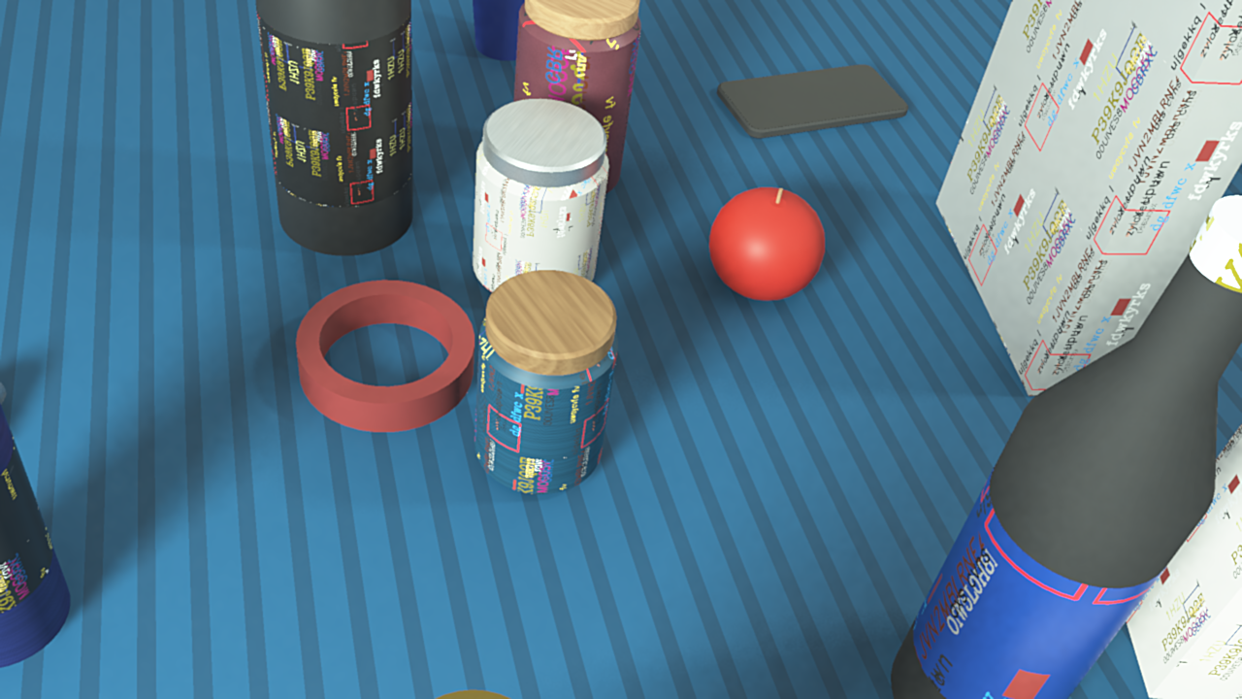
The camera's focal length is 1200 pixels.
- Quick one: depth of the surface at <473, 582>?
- 61.2 cm
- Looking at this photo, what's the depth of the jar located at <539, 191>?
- 69.5 cm
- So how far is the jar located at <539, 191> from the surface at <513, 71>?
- 29.0 cm
